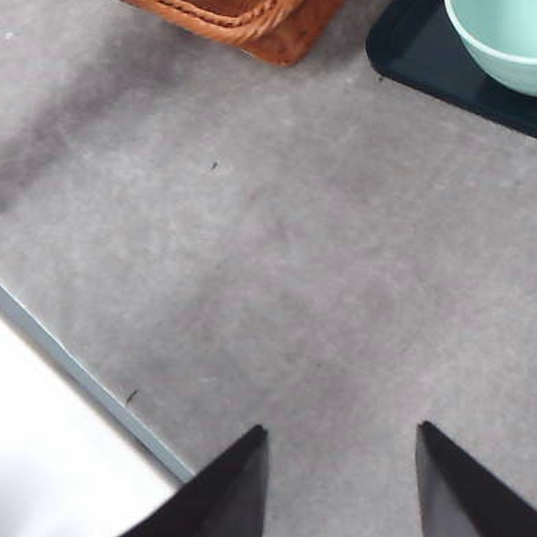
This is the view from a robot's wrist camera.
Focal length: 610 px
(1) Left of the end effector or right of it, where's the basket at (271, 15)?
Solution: left
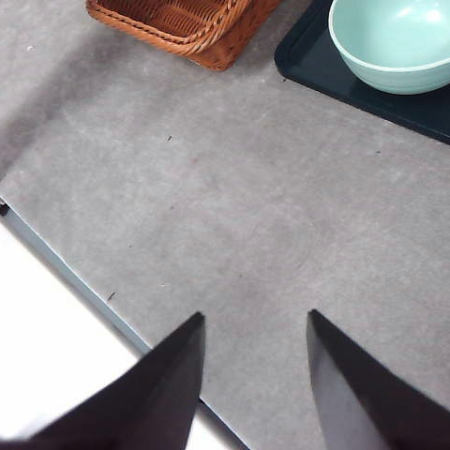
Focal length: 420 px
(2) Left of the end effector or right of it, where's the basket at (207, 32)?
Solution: left
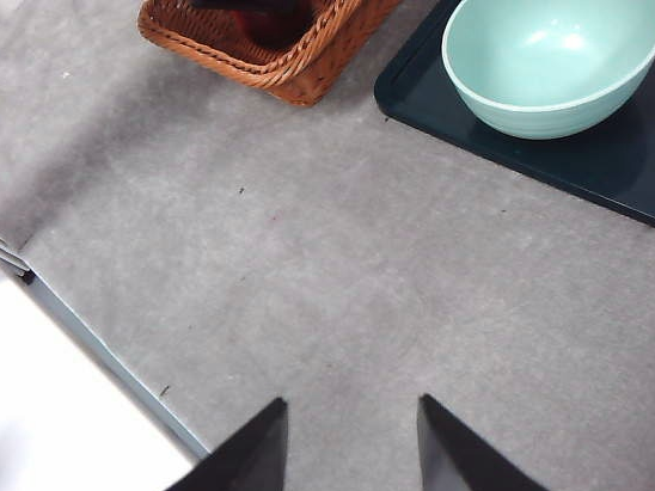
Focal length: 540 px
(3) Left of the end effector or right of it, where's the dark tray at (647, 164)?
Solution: right
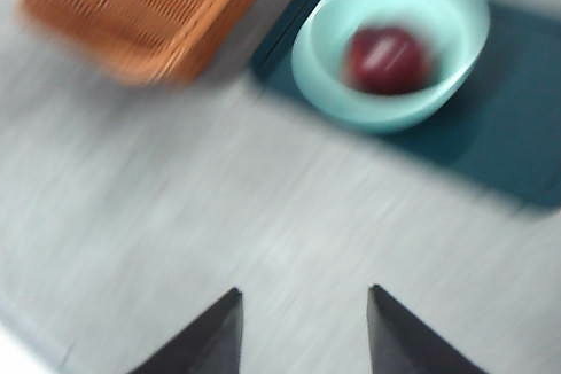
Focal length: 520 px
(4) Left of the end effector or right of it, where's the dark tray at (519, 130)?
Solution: right
